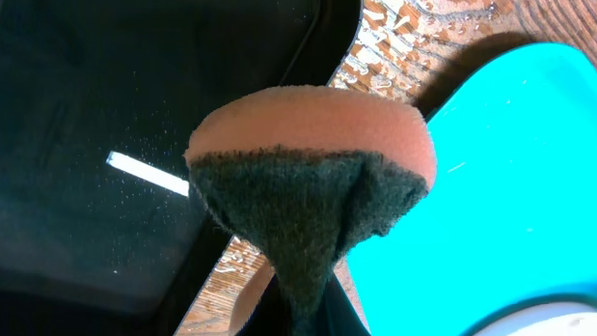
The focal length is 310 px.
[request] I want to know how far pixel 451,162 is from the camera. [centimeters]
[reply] 20.0 cm
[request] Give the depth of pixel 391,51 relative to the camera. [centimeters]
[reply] 16.2 cm
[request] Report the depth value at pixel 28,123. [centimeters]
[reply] 15.4 cm
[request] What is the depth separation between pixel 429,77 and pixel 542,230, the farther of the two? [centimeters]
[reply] 7.6 cm
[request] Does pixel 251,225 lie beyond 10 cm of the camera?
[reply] no
